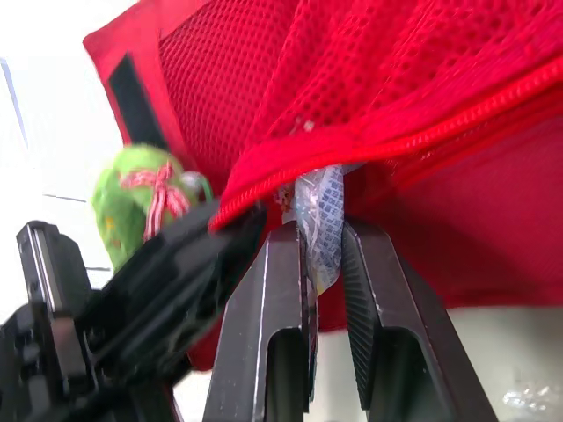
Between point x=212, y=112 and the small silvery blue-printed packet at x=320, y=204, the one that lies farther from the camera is point x=212, y=112.
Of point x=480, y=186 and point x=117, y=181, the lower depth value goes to point x=480, y=186.
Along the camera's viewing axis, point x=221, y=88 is 136 millimetres out.
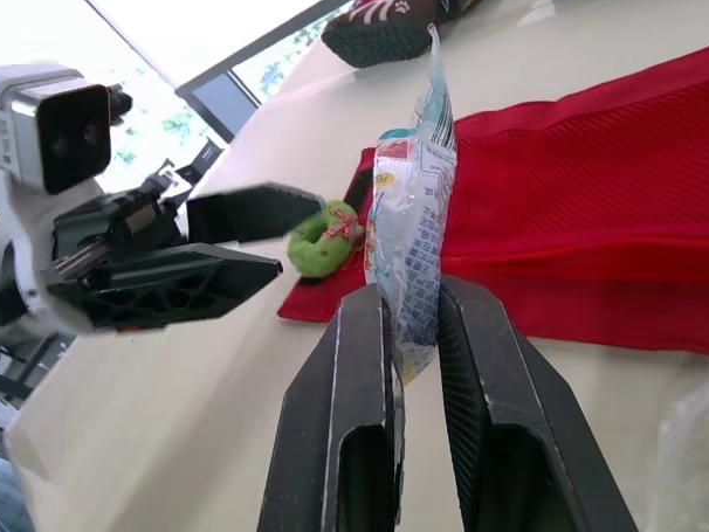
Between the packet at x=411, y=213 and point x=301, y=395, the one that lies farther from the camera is the packet at x=411, y=213.
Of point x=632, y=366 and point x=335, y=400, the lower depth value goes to point x=335, y=400.
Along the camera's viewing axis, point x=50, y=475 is 435 millimetres out.
